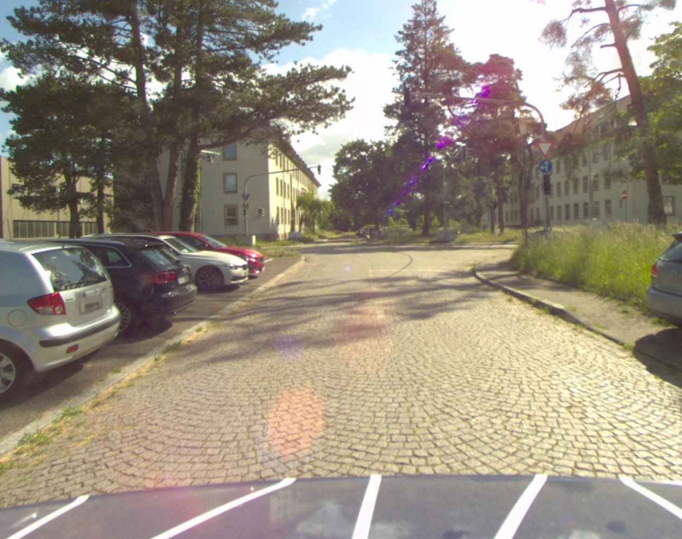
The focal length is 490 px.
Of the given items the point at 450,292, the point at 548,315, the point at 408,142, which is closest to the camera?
the point at 548,315

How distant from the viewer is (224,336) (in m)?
8.37

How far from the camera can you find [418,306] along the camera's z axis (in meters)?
9.97

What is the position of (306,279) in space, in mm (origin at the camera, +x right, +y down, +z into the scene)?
(-1046, 314, 16261)

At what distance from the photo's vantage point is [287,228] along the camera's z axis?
208 ft

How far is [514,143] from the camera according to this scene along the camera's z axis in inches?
1465

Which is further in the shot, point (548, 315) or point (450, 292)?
point (450, 292)

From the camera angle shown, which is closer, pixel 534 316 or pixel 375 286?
pixel 534 316

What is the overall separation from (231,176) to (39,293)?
50.7 meters

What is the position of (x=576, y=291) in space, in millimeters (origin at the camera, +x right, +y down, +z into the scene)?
(5190, 469, 10366)

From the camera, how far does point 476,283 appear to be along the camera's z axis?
14.0 metres

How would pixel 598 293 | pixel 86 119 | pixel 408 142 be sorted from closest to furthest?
pixel 598 293 < pixel 86 119 < pixel 408 142

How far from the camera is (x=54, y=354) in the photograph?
492cm

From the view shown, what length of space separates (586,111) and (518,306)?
16.1m

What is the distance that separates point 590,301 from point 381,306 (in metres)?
4.10

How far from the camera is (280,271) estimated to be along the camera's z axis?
19265 millimetres

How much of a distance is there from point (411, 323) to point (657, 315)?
3635 millimetres

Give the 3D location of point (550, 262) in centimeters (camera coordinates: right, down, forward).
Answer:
(591, -20, 1323)

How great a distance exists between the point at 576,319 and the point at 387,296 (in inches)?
180

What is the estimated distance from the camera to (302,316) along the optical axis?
958cm

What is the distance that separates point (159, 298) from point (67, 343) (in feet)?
7.58

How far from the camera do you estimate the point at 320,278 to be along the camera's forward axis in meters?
16.3

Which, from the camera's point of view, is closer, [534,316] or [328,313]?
[534,316]
